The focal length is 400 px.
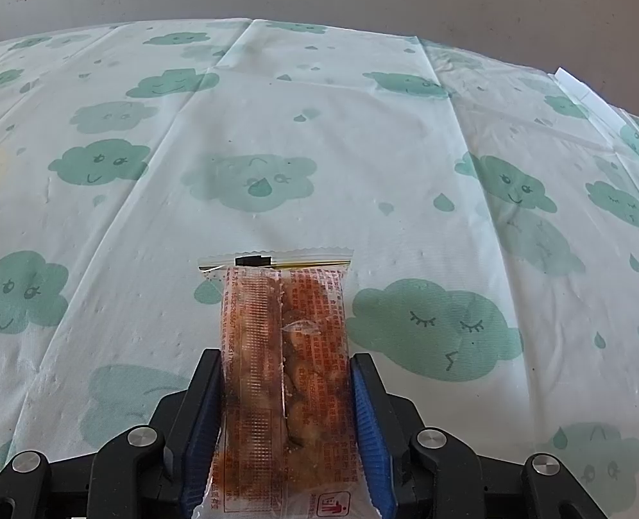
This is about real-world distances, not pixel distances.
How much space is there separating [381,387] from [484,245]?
110 millimetres

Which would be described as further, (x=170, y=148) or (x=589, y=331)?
(x=170, y=148)

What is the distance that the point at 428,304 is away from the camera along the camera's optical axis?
0.152m

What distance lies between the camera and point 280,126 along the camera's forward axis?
8.82 inches

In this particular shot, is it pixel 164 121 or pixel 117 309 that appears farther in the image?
pixel 164 121

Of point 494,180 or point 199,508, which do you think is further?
point 494,180

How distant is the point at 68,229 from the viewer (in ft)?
0.520

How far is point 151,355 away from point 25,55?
0.441m

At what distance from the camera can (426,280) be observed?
0.160 meters

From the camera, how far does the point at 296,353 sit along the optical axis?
109 mm

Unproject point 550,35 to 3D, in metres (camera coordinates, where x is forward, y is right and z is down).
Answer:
(0.820, 0.650, -0.606)

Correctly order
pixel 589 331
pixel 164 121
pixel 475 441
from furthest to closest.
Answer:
pixel 164 121 → pixel 589 331 → pixel 475 441

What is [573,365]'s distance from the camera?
0.138 metres

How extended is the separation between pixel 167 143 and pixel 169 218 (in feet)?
0.208

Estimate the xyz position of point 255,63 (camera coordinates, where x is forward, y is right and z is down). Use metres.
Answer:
(0.286, -0.049, -0.158)

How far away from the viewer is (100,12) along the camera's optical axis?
2.932ft

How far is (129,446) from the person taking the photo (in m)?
0.065

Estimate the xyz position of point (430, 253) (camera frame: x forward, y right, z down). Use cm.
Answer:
(17.0, 4.9, -0.3)

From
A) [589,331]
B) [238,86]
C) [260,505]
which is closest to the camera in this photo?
[260,505]

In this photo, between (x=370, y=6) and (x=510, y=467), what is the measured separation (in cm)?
105.5

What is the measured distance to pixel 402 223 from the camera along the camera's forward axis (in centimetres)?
18.0

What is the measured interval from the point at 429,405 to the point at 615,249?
16.5 centimetres

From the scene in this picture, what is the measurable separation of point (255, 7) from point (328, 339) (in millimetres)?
1054
